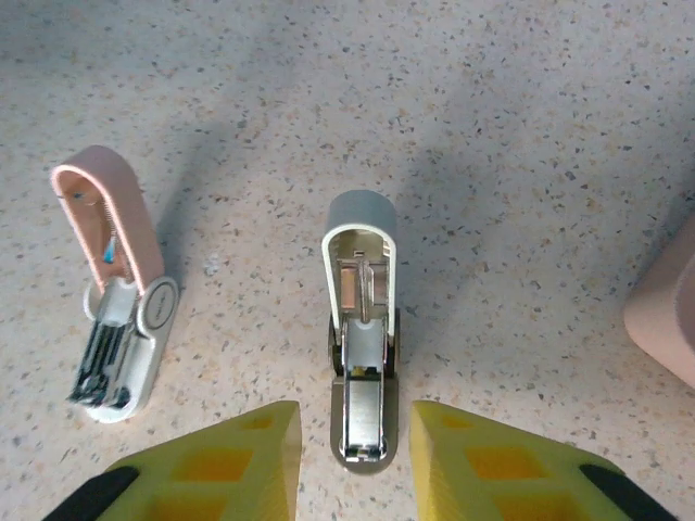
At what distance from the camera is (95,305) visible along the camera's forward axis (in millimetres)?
174

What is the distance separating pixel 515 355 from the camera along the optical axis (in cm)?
17.6

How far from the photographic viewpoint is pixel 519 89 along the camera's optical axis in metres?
0.197

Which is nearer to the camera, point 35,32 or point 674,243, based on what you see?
point 674,243

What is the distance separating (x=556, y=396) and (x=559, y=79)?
14.2cm

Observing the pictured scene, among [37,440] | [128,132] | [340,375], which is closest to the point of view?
[340,375]

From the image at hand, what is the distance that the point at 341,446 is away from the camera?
16.4 centimetres

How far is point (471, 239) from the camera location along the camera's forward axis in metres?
0.187

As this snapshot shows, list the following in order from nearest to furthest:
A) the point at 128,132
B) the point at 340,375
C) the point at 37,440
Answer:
the point at 340,375 < the point at 37,440 < the point at 128,132

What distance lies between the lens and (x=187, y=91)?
0.699 feet

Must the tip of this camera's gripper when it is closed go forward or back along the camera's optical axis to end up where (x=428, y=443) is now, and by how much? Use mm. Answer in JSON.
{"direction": "back", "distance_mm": 20}

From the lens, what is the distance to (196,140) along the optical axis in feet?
0.682

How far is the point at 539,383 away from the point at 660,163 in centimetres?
11.1

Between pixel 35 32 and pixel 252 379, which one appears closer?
pixel 252 379

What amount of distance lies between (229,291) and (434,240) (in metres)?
0.095

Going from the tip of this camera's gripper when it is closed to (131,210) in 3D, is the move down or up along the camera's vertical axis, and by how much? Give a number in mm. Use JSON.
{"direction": "up", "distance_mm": 54}

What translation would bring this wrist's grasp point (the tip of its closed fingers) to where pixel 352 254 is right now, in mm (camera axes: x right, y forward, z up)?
(0, 39, 38)

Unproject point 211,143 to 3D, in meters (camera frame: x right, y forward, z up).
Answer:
(-0.067, 0.207, 0.059)

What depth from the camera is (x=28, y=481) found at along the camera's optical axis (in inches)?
7.32

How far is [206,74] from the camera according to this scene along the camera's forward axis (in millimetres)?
214

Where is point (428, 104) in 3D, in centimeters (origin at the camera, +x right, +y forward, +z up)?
(3.7, 19.9, 7.5)

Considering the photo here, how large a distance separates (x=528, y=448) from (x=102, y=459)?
189mm

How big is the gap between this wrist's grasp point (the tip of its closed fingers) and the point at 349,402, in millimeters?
71

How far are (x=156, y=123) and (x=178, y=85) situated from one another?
23 millimetres

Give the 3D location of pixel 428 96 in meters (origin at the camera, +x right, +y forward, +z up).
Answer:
(0.037, 0.200, 0.080)

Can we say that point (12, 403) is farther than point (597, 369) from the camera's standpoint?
Yes

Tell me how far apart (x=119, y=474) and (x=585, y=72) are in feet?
0.753
